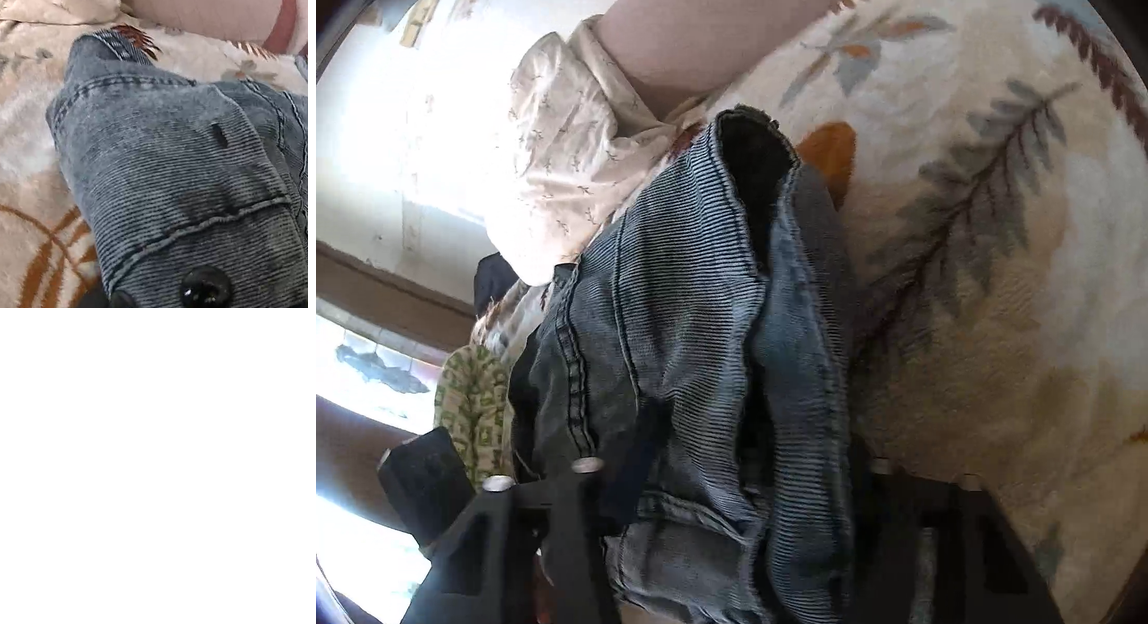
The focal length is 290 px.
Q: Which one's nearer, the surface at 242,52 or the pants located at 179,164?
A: pants located at 179,164
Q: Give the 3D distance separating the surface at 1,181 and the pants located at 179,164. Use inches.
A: 4.4
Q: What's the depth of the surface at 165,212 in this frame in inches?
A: 3.5
